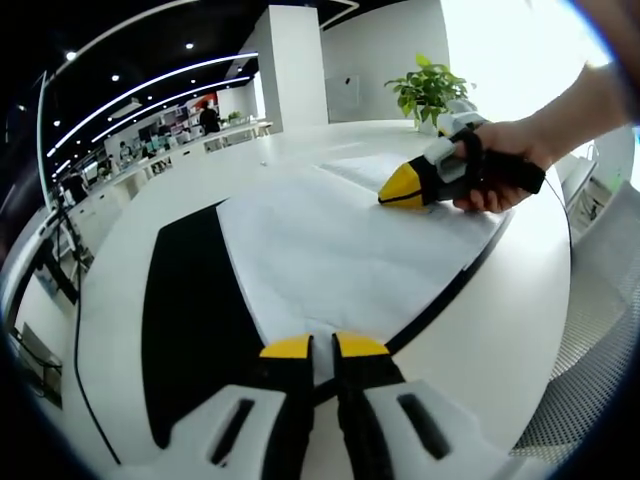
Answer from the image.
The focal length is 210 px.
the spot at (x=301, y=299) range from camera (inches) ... 6
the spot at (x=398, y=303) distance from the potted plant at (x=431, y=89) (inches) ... 34
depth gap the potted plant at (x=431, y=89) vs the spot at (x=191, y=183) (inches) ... 5
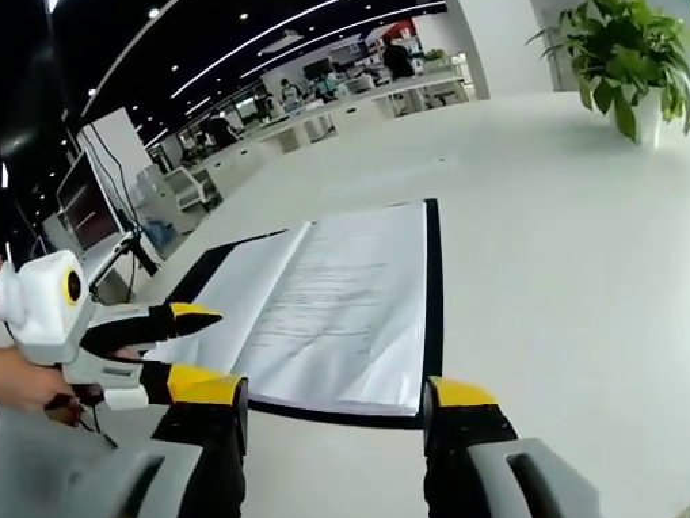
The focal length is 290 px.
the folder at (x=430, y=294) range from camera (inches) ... 10
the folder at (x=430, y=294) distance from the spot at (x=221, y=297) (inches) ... 12
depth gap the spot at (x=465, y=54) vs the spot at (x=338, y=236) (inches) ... 70
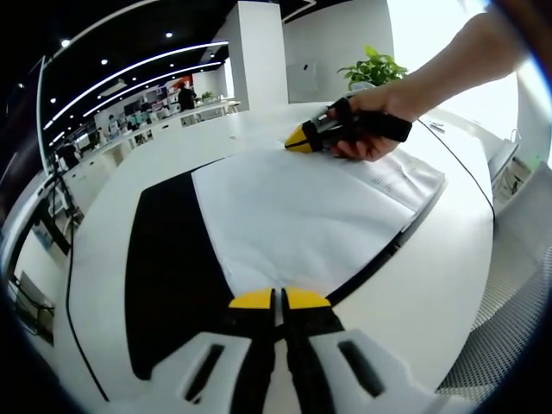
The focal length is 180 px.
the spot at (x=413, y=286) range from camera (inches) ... 4
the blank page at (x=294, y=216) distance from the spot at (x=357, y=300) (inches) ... 4
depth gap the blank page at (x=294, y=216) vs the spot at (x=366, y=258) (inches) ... 2
